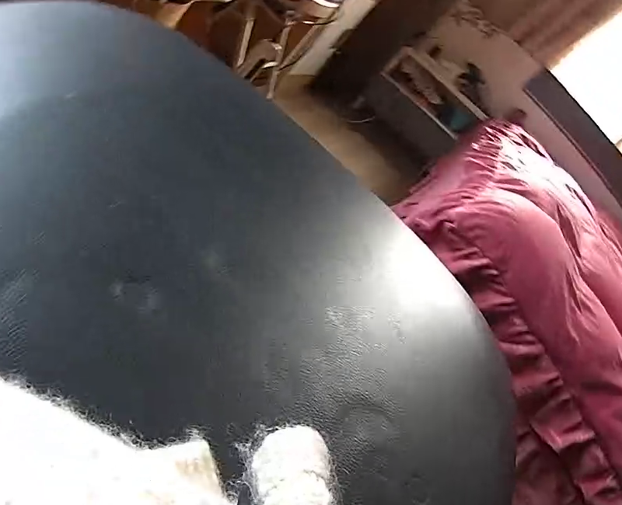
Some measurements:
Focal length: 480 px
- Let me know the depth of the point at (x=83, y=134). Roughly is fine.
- Somewhere near 11 in.
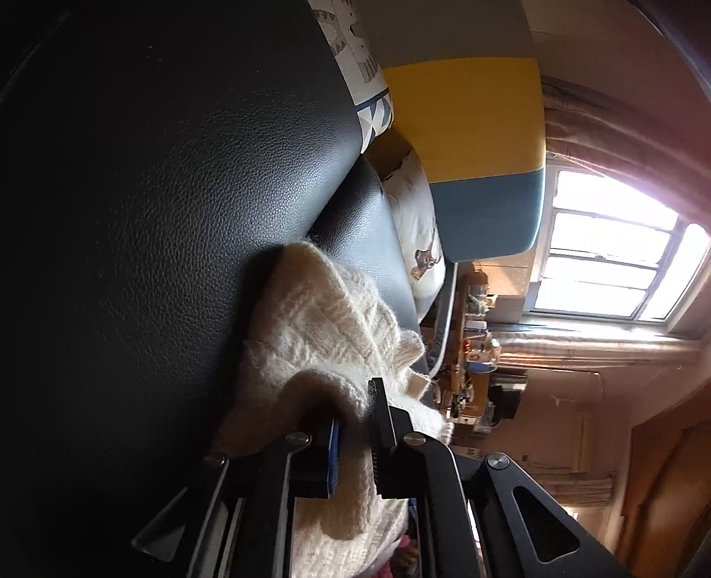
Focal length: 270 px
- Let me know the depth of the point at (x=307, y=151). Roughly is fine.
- Somewhere near 6 in.
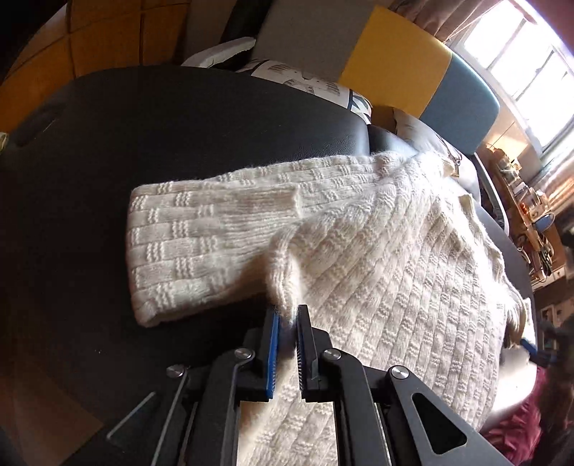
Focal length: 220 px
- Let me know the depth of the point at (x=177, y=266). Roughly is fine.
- Somewhere near 5 in.
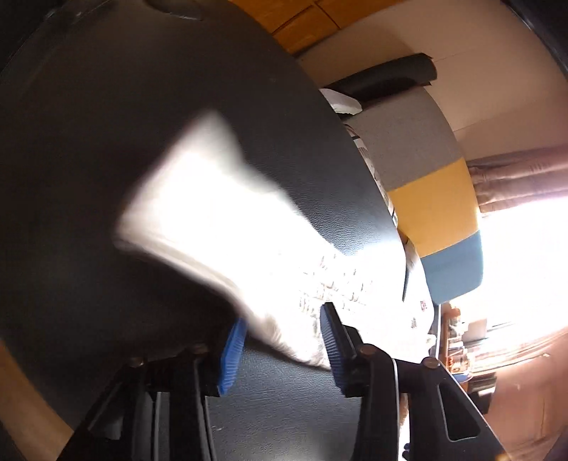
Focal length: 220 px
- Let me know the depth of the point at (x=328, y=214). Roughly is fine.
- Somewhere near 9 in.
